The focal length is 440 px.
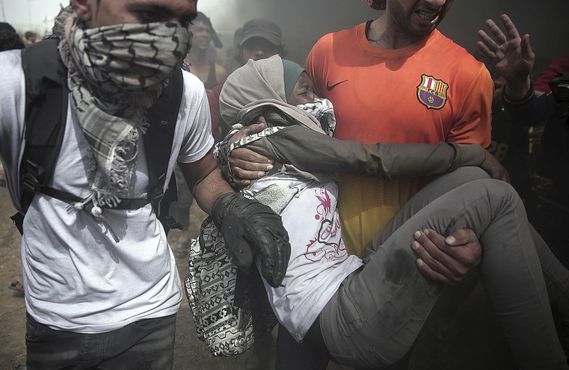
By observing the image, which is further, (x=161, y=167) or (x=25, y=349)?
(x=25, y=349)

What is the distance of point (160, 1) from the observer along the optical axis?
1249 millimetres

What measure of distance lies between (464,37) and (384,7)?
4.07m

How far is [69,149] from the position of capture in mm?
1324

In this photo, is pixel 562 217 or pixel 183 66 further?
pixel 562 217

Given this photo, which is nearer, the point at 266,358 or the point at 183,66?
the point at 183,66

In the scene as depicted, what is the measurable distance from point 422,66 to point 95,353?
1.69 meters

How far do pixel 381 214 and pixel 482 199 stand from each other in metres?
0.44

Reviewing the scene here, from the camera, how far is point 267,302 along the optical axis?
6.64ft

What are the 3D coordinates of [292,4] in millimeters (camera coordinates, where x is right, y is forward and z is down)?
(152, 8173, -3305)

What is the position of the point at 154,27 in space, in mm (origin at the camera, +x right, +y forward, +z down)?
(-360, 1236, -437)

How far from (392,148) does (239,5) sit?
26.6ft

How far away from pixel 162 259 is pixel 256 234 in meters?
0.36

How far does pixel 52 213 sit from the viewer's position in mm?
1366

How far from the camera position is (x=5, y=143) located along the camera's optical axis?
127cm

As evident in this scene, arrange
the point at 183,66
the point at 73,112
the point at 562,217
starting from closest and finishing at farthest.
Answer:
1. the point at 73,112
2. the point at 183,66
3. the point at 562,217

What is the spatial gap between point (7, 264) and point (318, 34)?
225 inches

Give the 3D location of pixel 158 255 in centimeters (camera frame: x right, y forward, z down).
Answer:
(-45, 157, 25)

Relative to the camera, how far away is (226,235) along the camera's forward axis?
1.63 m

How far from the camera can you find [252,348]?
3.14m

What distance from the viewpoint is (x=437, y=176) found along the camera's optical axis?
72.9 inches

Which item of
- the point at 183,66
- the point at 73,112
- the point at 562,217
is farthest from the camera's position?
the point at 562,217

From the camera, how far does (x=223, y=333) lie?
1.85 metres
